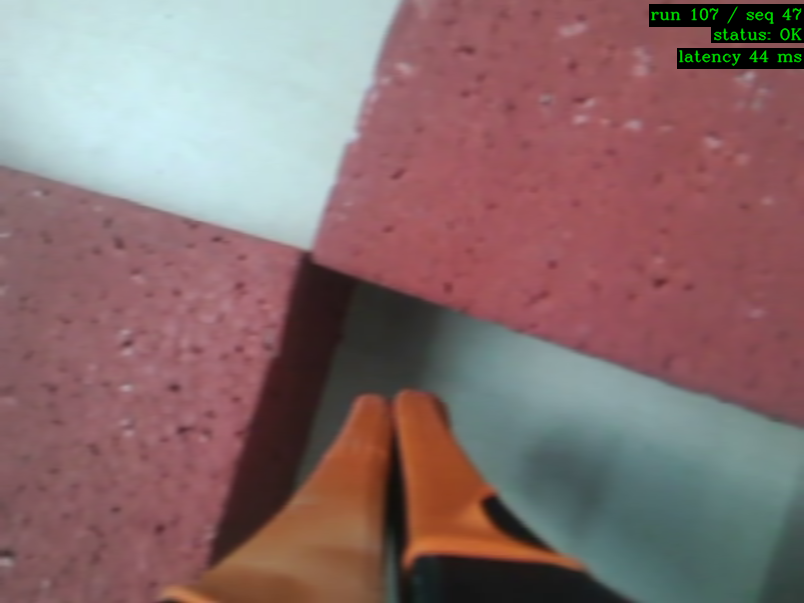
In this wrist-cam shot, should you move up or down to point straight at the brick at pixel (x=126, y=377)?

It's up.

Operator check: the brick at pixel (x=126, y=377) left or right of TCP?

That's left.

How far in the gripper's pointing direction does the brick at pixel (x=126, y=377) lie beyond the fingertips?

About 0.6 centimetres, forward only.

